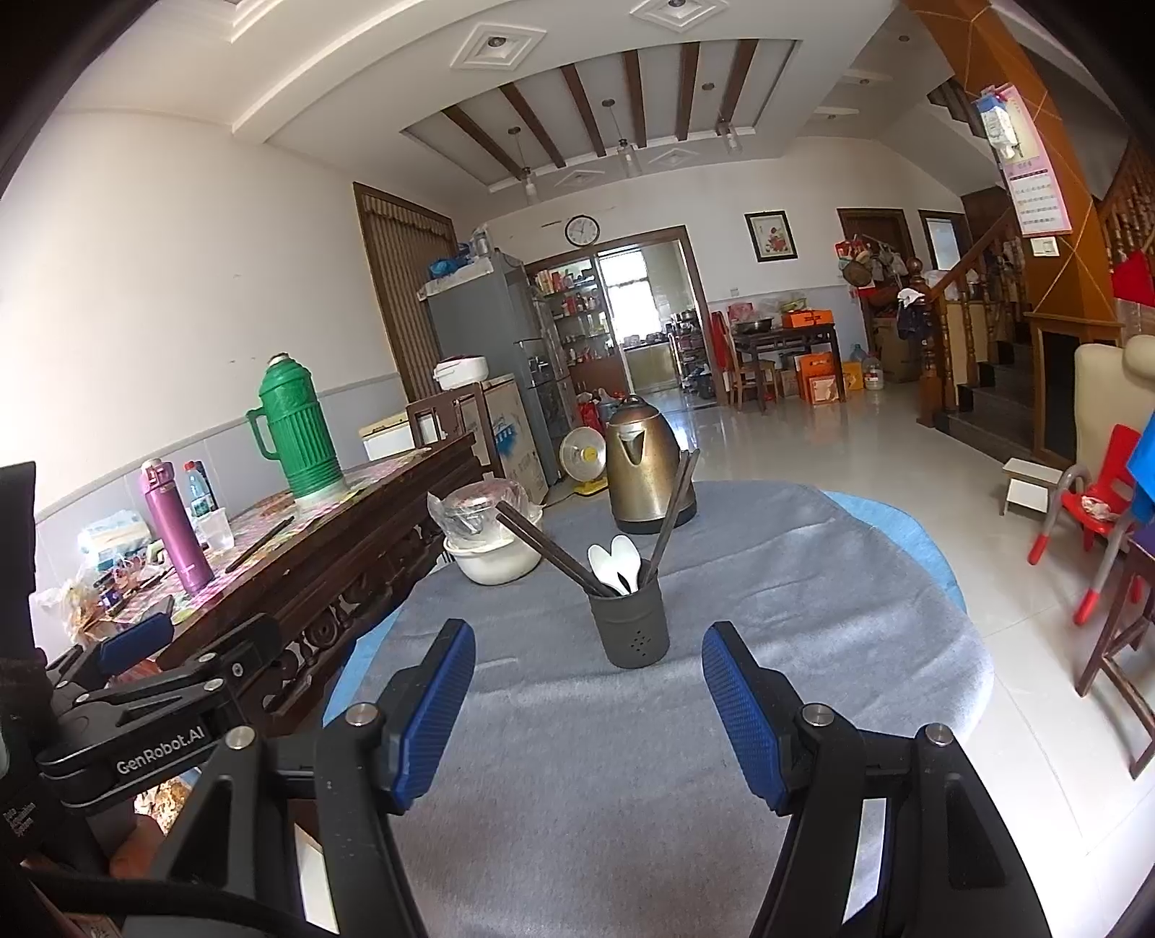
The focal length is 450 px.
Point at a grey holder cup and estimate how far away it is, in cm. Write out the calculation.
Position in the image: (632, 623)
Endpoints: (599, 634), (666, 618)
Span in pixels = √((666 - 599)² + (634 - 618)²) = 69 px
Physical span ≈ 7.3 cm
Distance from the camera = focal length × physical span / span in pixels = 450 × 7.3 / 69 = 47.6 cm
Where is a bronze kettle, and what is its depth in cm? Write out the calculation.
Position in the image: (643, 451)
Endpoints: (640, 396), (645, 533)
Span in pixels = √((645 - 640)² + (533 - 396)²) = 137 px
Physical span ≈ 24.0 cm
Distance from the camera = focal length × physical span / span in pixels = 450 × 24.0 / 137 = 78.8 cm
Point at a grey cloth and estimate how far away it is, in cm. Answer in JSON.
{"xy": [591, 802], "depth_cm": 31.6}
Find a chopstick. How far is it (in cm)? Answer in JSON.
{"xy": [507, 512], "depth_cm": 44.9}
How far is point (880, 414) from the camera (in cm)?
295.9
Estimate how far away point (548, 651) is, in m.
0.535
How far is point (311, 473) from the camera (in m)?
0.785
